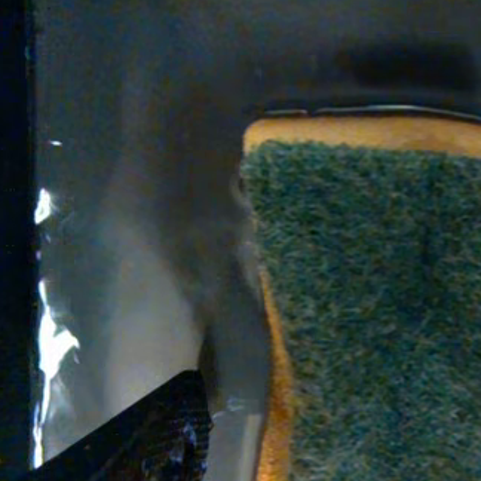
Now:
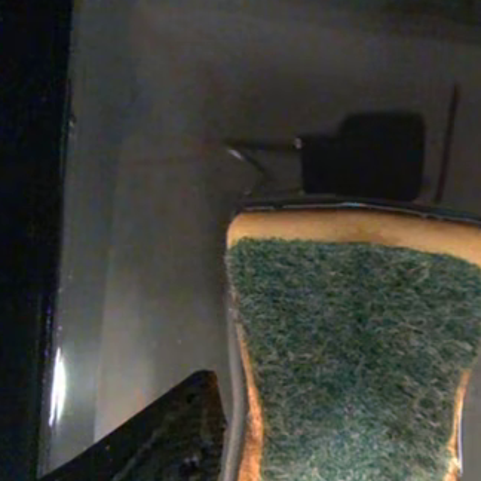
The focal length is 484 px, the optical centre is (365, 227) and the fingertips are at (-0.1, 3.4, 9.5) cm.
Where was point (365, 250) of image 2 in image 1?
[439, 162]
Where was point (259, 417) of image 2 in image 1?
[289, 389]
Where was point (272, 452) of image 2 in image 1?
[307, 437]
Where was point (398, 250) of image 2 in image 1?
out of view
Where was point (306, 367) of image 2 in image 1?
[354, 325]
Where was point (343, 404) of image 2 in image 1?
[398, 373]
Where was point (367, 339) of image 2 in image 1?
[435, 288]
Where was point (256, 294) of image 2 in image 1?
[286, 222]
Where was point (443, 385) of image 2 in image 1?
out of view
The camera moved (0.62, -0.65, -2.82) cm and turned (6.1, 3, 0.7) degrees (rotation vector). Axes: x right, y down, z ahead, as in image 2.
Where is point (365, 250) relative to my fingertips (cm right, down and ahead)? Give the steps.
In image 1: (439, 162)
Lens distortion: small
Corrected for the turn = (439, 162) rotated by (-6.1, -3, -0.7) degrees = (412, 213)
Shift in x = 412 − 365 = 47 px
Pixels from centre = 412 − 365 = 47 px
Depth = (focal length × move right − pixels from centre × move ahead) / shift = (484 × 0.62 − 47 × (-2.82)) / 47 = (300.08 − (-132.54)) / 47 = 432.62 / 47 = 9.2 cm
Right of the camera = (x − centre x) × depth / focal length = (365 − 365) × 9.2 / 484 = 0.0 cm
Down from the camera = (y − centre y) × depth / focal length = (250 − 227) × 9.2 / 484 = 0.4 cm
From the fingertips = (right, down, depth) − fingertips = (0.0, 0.4, 9.2) − (-0.1, 3.4, 9.5) = (0.1, -3.0, -0.3) cm
If I closed now, would that point be between the fingertips? no
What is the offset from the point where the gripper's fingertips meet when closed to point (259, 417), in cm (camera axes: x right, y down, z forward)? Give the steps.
In image 1: (289, 389)
Lens distortion: small
Corrected for the turn = (289, 389) rotated by (-6.1, -3, -0.7) degrees = (261, 452)
Shift in y = 452 − 417 = 35 px
Pixels from centre = 452 − 227 = 225 px
Depth = (focal length × move down − pixels from centre × move ahead) / shift = (484 × (-0.65) − 225 × (-2.82)) / 35 = (-314.6 − (-634.5)) / 35 = 319.9 / 35 = 9.1 cm
Right of the camera = (x − centre x) × depth / focal length = (259 − 365) × 9.1 / 484 = -2.0 cm
Down from the camera = (y − centre y) × depth / focal length = (417 − 227) × 9.1 / 484 = 3.6 cm
From the fingertips = (right, down, depth) − fingertips = (-2.0, 3.6, 9.1) − (-0.1, 3.4, 9.5) = (-1.9, 0.2, -0.4) cm
If I closed now, would that point be between the fingertips? yes
